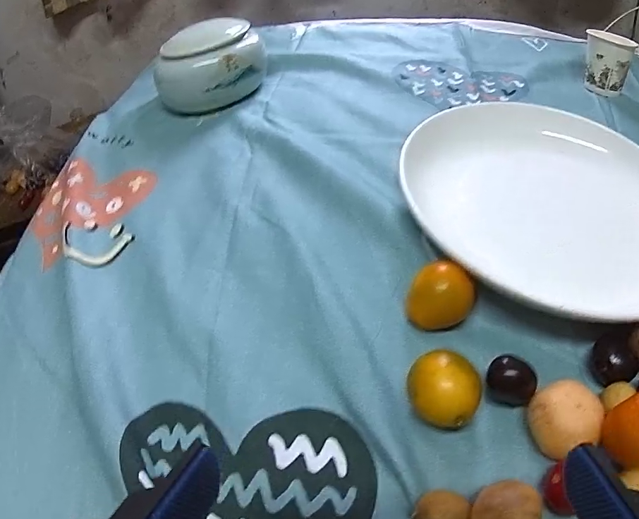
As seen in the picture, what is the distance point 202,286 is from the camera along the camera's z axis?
292mm

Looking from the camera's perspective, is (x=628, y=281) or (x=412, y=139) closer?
(x=628, y=281)

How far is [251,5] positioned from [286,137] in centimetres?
86.7

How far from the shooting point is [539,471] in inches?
7.25

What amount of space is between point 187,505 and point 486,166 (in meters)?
0.340

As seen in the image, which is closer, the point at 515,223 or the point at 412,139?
the point at 515,223

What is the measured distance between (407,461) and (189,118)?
429 mm

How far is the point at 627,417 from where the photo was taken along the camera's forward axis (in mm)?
154

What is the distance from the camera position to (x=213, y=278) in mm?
296

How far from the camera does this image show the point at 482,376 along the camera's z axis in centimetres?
22.8

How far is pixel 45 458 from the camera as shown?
0.215 m

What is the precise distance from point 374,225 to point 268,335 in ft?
0.369

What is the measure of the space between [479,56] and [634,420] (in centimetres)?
51.4

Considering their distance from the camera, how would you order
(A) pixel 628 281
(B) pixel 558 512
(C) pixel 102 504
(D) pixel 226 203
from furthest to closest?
(D) pixel 226 203 → (A) pixel 628 281 → (C) pixel 102 504 → (B) pixel 558 512

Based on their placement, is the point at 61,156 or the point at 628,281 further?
the point at 61,156

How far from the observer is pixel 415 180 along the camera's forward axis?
0.310 metres

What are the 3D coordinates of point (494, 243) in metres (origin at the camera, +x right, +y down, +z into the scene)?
(0.120, -0.013, 0.284)

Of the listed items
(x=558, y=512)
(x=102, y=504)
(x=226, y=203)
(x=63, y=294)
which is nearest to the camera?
(x=558, y=512)

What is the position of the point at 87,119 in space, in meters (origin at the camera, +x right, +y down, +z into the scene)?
(-0.739, -0.458, 1.182)

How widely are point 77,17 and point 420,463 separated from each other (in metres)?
1.407

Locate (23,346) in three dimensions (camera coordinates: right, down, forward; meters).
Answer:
(-0.231, 0.055, 0.272)

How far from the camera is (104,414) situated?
225 millimetres

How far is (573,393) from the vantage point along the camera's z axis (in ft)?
0.605
